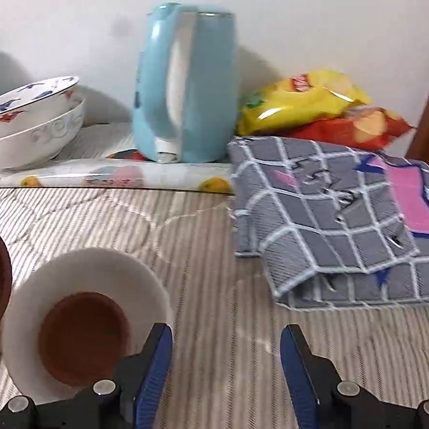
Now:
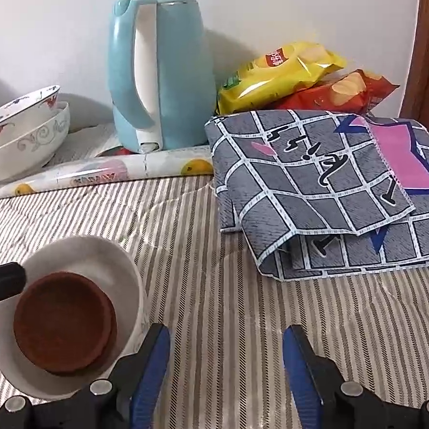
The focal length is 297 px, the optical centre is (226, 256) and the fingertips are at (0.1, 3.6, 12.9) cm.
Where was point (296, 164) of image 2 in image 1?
[315, 197]
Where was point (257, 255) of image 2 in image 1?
[276, 286]
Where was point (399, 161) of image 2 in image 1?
[409, 204]
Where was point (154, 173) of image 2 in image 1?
[171, 185]
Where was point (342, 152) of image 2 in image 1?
[357, 190]
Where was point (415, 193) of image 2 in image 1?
[420, 236]
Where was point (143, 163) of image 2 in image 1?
[162, 174]
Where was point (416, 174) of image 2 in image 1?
[423, 219]
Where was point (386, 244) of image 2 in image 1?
[388, 282]
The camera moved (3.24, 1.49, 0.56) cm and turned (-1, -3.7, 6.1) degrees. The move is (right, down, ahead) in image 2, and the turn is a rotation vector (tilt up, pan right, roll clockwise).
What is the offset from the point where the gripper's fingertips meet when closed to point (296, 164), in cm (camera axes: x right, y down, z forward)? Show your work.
Match in image 1: (315, 197)
Lens distortion: small
With the camera's turn undone = (315, 197) rotated by (1, 3.7, -6.1) degrees = (329, 180)
Shift in x = 329 − 296 = 33 px
Pixels from centre = 329 − 226 = 103 px
Depth = (focal length × move right − pixels from centre × move ahead) ÷ shift = (297 × 3.24 − 103 × 0.56) ÷ 33 = (962.28 − 57.68) ÷ 33 = 904.6 ÷ 33 = 27.4 cm
Right of the camera ≈ 6.8 cm
Down from the camera ≈ -8.9 cm
Offset = (right, down, depth) − fingertips = (6.8, -8.9, 27.4) − (0.1, 3.6, 12.9) = (6.7, -12.5, 14.5) cm
Between the fingers? no
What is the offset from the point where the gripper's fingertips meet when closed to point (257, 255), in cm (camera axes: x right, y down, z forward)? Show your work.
Match in image 1: (276, 286)
Lens distortion: small
With the camera's turn undone = (276, 286) rotated by (1, 3.7, -6.1) degrees = (299, 275)
Shift in x = 299 − 257 = 42 px
Pixels from centre = 299 − 226 = 73 px
Depth = (focal length × move right − pixels from centre × move ahead) ÷ shift = (297 × 3.24 − 73 × 0.56) ÷ 42 = (962.28 − 40.88) ÷ 42 = 921.4 ÷ 42 = 21.9 cm
Right of the camera = (x − centre x) × depth ÷ focal length = (257 − 226) × 21.9 ÷ 297 = 2.3 cm
Down from the camera = (y − centre y) × depth ÷ focal length = (255 − 256) × 21.9 ÷ 297 = -0.1 cm
Offset = (right, down, depth) − fingertips = (2.3, -0.1, 21.9) − (0.1, 3.6, 12.9) = (2.2, -3.7, 9.0) cm
Between the fingers? no
